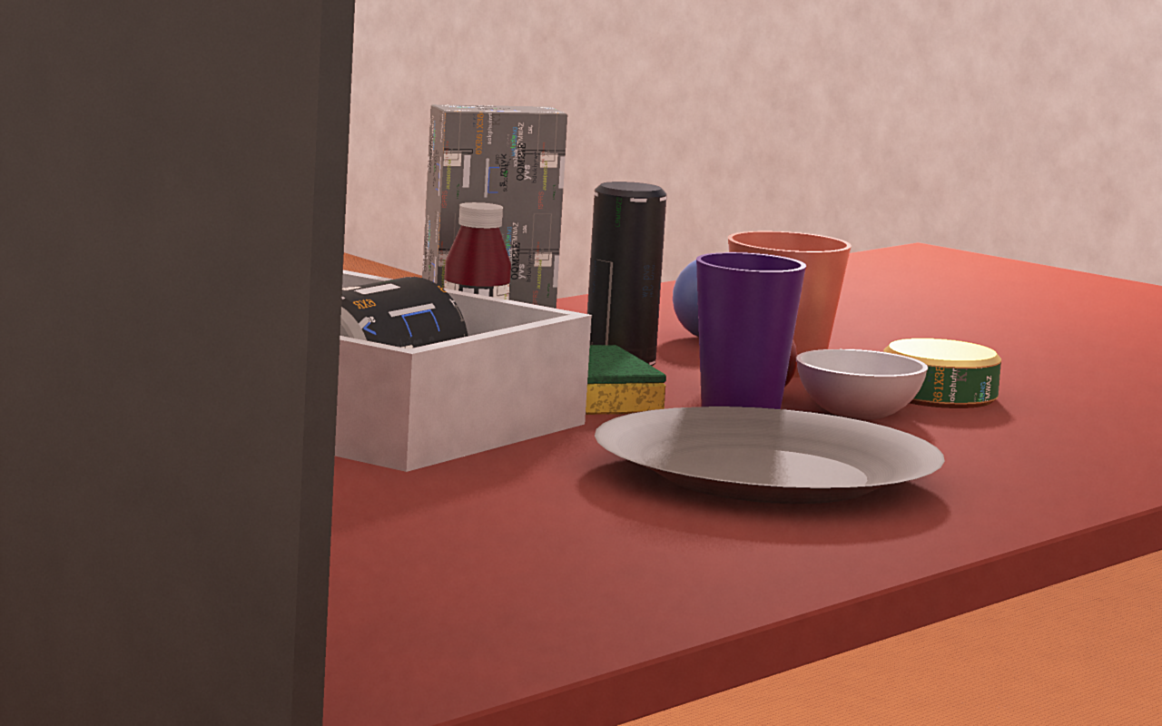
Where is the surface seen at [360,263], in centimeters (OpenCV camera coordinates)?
(-51.5, -23.2, 737.8)

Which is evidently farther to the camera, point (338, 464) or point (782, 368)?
point (782, 368)

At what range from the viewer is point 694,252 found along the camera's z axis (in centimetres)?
649.2

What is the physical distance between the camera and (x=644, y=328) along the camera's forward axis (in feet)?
7.557

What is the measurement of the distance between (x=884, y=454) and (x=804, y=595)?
319 millimetres

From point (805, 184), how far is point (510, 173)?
157.61 inches

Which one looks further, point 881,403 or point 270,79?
point 881,403

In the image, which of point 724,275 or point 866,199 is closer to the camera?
point 724,275

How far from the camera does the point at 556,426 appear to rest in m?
2.101

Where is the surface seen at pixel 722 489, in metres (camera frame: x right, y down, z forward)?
(0.086, 0.078, 1.933)

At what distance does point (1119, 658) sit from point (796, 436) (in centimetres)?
254.8

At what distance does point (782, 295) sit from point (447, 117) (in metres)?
0.280

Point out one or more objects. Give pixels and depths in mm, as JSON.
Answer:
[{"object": "can", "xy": [626, 267], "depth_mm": 2289}]

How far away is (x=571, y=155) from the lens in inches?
267.40

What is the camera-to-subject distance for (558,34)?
6795 millimetres

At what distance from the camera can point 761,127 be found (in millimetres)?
6298

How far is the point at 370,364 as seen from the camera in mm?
1970

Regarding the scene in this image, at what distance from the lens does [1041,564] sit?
1.887 m
